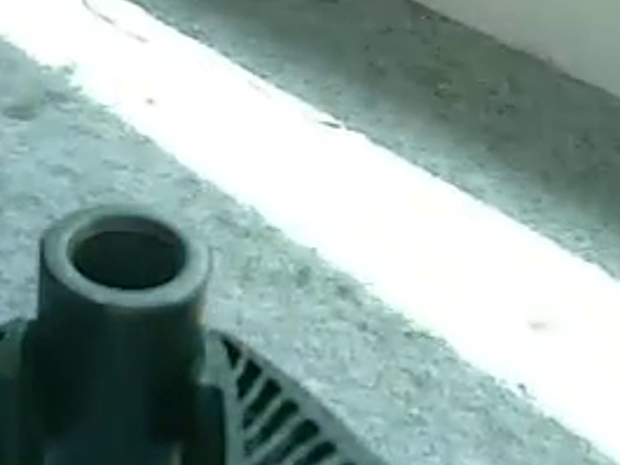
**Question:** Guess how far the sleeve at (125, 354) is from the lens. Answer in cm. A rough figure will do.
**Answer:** 11

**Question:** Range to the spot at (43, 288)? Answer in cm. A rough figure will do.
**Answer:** 11

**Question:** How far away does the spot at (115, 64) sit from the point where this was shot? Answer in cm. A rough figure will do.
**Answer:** 41

